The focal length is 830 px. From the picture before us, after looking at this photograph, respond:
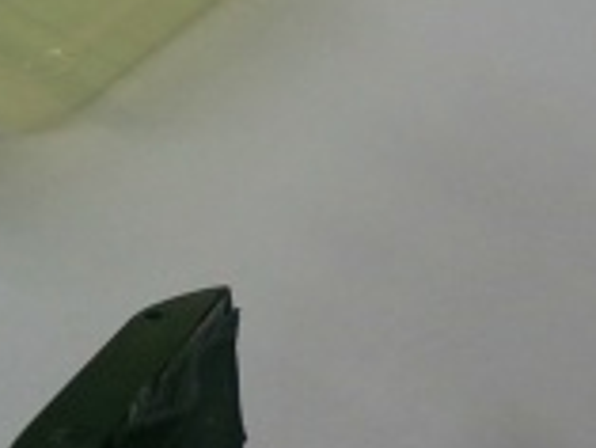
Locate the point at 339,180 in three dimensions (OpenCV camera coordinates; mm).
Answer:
(10, -10, 188)

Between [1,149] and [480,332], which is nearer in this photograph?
[480,332]

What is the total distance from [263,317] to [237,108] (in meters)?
0.060

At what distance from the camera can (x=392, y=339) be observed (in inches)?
6.32

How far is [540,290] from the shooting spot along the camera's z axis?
161 millimetres

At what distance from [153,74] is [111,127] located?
0.062 feet

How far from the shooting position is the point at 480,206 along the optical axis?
177 mm

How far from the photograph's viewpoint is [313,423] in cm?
15.3

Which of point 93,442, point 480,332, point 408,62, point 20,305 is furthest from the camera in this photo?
point 408,62

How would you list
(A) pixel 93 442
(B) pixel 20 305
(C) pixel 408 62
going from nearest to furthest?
(A) pixel 93 442
(B) pixel 20 305
(C) pixel 408 62

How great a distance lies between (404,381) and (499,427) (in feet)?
0.066

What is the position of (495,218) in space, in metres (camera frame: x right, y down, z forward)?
(0.043, -0.001, 0.174)

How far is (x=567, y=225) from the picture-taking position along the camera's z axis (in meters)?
0.170

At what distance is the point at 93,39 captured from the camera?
0.754 ft

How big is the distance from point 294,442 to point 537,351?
0.161 ft

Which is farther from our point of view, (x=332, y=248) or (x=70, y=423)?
(x=332, y=248)

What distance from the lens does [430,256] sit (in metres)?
0.171

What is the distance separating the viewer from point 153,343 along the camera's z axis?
83 mm

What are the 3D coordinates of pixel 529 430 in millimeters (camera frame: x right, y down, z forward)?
(42, 38, 144)

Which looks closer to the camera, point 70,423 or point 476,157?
point 70,423

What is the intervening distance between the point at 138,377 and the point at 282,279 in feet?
0.320

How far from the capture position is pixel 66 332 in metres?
0.175
